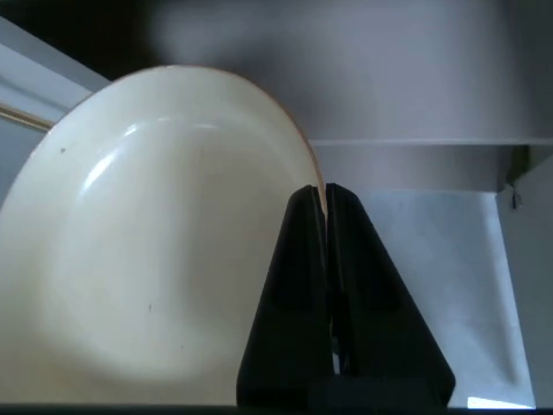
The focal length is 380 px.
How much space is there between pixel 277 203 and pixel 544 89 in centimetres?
35.3

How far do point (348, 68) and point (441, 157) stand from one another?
0.973ft

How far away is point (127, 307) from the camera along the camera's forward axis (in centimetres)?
16.6

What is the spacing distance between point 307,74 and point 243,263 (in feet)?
1.165

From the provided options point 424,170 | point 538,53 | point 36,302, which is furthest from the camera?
point 424,170

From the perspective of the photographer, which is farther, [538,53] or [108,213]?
[538,53]

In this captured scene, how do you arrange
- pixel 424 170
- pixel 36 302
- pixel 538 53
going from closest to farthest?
1. pixel 36 302
2. pixel 538 53
3. pixel 424 170

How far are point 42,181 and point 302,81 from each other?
13.79 inches

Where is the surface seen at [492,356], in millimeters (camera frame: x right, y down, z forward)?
(409, 283, 693)

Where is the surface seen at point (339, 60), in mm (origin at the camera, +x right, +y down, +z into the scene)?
(75, -175, 446)

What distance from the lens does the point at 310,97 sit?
17.77 inches

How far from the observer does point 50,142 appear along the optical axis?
0.164 meters

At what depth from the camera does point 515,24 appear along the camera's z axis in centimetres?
38.0

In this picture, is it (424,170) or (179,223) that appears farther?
(424,170)

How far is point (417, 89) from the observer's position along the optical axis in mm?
408

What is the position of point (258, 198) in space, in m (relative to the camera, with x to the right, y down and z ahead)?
(-0.007, -0.004, 0.159)

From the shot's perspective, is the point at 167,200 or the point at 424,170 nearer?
the point at 167,200

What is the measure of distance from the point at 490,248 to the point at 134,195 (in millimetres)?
722

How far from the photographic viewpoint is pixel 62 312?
16.3 centimetres

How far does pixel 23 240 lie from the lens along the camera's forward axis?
0.162 meters

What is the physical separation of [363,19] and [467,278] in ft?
1.739

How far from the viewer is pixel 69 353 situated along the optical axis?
0.156m

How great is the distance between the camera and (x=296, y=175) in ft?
0.477
